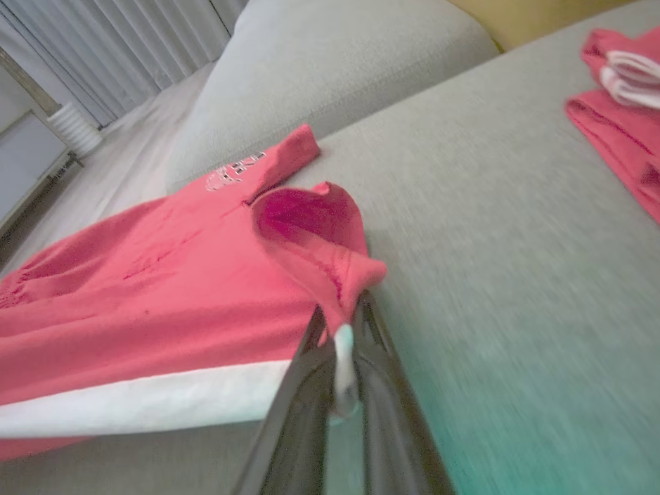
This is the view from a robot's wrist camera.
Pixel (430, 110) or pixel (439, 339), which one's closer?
pixel (439, 339)
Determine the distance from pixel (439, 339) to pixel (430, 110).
199 mm
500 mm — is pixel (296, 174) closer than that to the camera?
yes
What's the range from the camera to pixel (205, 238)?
230 mm
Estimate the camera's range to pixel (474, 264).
155 mm
